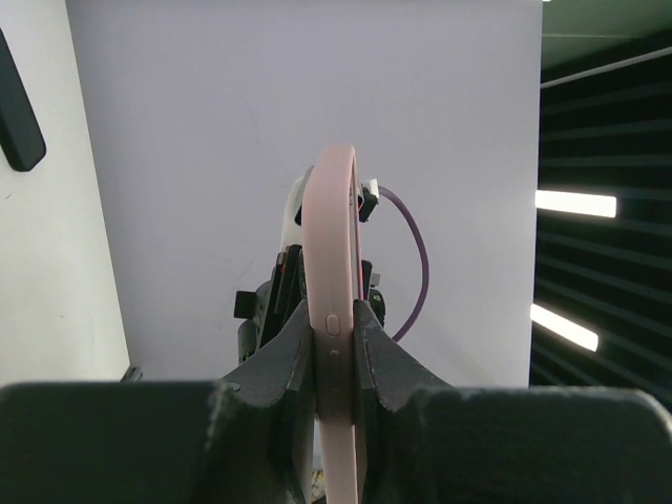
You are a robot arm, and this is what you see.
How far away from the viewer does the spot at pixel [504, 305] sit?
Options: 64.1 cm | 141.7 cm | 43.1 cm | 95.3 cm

95.3 cm

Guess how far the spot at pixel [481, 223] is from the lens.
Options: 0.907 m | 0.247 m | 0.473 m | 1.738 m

0.907 m

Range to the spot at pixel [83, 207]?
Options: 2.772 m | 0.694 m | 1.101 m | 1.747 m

0.694 m

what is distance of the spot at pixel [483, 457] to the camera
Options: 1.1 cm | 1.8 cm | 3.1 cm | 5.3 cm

3.1 cm

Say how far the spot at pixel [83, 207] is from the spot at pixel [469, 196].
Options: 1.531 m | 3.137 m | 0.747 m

0.747 m

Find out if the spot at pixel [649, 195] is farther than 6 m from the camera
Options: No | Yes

No

